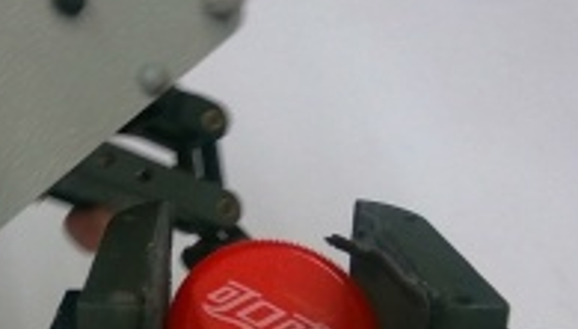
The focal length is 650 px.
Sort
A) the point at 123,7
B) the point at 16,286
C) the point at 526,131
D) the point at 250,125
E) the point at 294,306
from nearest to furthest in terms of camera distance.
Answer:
the point at 123,7, the point at 294,306, the point at 16,286, the point at 250,125, the point at 526,131

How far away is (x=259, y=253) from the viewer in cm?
11.6

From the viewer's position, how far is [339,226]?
342 millimetres

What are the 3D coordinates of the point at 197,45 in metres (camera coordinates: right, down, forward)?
(-0.011, -0.014, 0.077)

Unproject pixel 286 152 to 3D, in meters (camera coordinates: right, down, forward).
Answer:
(-0.003, -0.006, 0.359)

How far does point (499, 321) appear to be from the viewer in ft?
0.31

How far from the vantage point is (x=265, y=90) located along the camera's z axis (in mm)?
379

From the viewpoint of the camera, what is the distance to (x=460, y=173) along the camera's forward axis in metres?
0.37

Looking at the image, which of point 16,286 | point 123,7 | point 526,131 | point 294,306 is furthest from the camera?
point 526,131

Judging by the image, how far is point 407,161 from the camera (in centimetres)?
37.1

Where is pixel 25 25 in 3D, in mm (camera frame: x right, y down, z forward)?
(-27, -14, 65)

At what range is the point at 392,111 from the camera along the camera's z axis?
38.7 centimetres

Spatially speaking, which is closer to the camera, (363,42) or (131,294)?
(131,294)

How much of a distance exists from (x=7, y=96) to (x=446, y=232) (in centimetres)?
31.2

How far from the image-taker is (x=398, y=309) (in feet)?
0.35

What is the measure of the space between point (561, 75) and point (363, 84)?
0.412 ft

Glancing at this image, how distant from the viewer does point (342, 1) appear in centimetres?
42.4

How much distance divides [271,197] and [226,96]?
0.222 ft

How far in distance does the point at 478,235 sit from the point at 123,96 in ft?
1.02

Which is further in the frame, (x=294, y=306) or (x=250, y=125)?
(x=250, y=125)

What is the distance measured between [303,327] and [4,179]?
6.2cm

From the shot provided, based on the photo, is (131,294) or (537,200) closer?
(131,294)

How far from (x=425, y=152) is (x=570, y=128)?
0.303ft
